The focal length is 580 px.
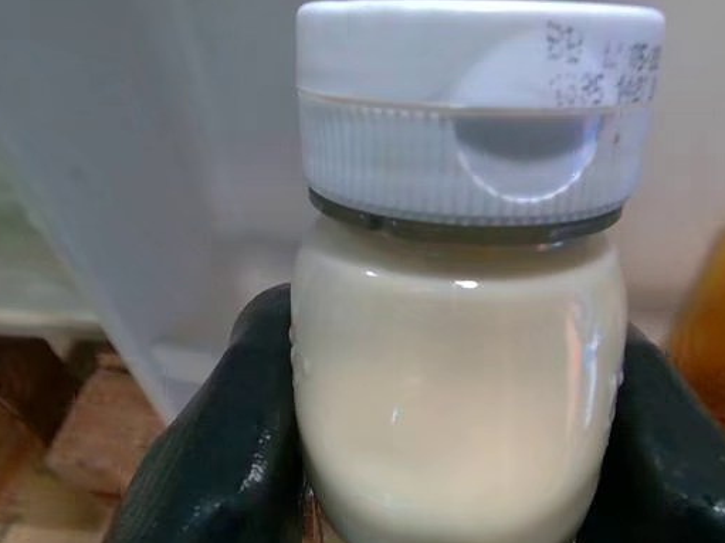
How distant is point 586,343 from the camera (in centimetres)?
5.9

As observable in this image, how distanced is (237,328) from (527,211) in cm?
4.0

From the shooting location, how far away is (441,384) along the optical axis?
56 mm

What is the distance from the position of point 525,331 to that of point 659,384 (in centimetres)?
2.1

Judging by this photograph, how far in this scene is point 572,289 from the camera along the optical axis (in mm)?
58

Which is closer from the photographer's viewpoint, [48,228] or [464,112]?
[464,112]

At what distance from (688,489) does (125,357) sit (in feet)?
0.865

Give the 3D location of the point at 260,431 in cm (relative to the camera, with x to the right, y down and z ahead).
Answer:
(-1.0, 1.6, 5.9)

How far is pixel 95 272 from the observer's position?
24.2 centimetres

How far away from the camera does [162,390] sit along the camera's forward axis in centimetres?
29.1

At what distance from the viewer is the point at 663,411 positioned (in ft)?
0.198

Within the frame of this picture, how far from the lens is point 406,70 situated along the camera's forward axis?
5.5 cm

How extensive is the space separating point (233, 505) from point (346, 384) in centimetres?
1.6

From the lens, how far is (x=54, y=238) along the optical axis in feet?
0.742

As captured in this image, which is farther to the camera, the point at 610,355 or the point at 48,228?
the point at 48,228

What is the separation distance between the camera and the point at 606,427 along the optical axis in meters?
0.062

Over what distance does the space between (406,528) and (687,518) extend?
0.089 feet

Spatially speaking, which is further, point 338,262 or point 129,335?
point 129,335

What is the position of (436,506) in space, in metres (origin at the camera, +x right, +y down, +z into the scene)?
(0.007, 0.023, 0.056)

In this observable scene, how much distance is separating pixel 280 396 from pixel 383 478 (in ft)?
0.047

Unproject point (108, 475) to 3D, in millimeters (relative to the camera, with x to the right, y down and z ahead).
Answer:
(-204, 164, 468)
